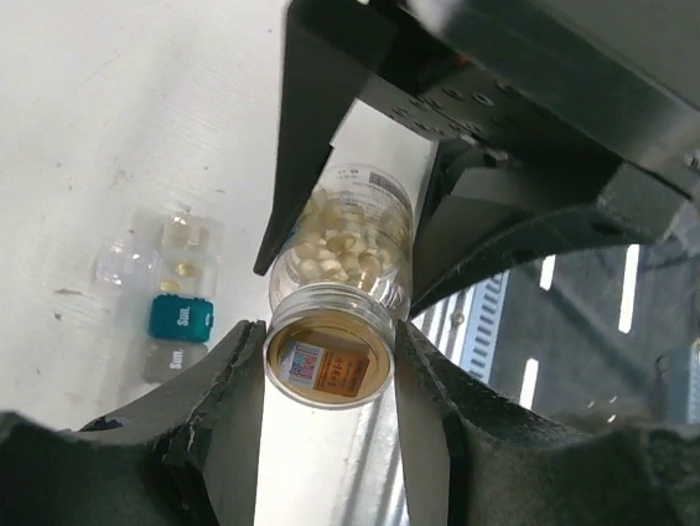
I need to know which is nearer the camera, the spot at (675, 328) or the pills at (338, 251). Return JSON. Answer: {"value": "pills at (338, 251)"}
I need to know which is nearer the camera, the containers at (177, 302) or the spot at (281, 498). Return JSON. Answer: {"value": "spot at (281, 498)"}
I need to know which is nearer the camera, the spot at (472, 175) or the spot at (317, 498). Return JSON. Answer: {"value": "spot at (472, 175)"}
